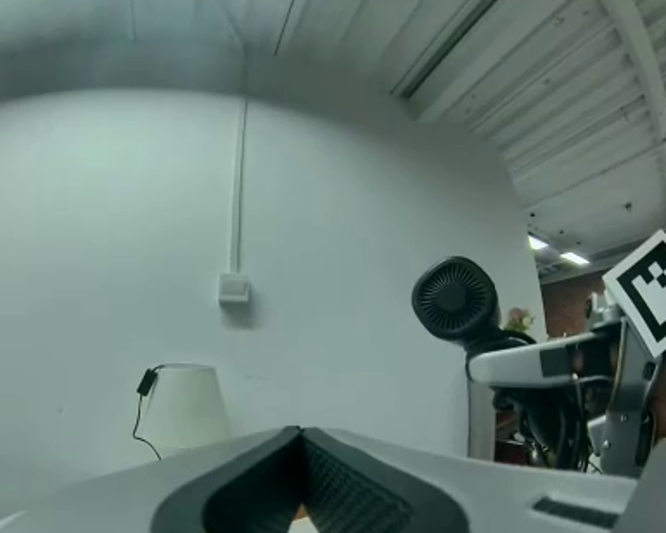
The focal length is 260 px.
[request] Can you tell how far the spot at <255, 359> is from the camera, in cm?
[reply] 71.5 cm from the camera.
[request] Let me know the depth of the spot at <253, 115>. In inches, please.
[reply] It's about 39.5 in away.
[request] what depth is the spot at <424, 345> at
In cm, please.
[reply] Looks like 100.8 cm.
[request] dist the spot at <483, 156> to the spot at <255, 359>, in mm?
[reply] About 2039 mm.
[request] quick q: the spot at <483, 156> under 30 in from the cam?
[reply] Nope.
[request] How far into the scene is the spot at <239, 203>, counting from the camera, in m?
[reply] It's about 0.852 m away.
